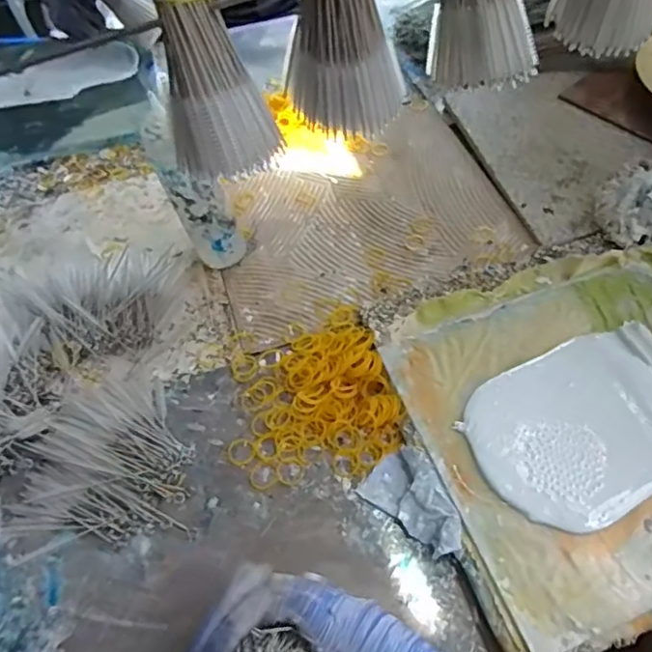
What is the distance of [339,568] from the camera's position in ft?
1.735

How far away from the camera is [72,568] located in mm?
566

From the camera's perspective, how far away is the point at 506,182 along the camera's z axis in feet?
2.728

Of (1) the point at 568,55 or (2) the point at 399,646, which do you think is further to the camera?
(1) the point at 568,55

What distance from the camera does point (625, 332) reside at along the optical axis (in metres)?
0.614

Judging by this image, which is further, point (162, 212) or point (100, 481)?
point (162, 212)

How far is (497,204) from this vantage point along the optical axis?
31.81 inches

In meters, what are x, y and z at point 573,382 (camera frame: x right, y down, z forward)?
(0.261, 0.059, 0.573)

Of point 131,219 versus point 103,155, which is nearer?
point 131,219

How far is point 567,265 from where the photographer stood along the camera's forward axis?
26.96 inches

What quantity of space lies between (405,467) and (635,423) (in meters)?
0.233

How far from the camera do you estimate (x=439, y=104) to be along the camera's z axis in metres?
0.982

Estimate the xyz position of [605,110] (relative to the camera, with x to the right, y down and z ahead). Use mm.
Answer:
(451, -344, 889)

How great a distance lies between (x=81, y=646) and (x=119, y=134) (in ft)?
2.648

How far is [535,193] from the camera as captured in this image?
2.637 feet

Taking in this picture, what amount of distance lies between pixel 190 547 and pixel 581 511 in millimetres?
372

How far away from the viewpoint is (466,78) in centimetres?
44.3

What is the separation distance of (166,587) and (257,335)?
0.300 meters

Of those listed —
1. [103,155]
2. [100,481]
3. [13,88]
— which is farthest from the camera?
[13,88]

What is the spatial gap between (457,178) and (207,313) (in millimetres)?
420

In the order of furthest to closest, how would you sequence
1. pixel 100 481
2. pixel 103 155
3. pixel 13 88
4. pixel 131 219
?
pixel 13 88 → pixel 103 155 → pixel 131 219 → pixel 100 481

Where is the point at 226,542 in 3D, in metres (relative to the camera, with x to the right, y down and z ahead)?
(-0.094, 0.211, 0.562)

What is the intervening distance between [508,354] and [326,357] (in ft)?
0.679
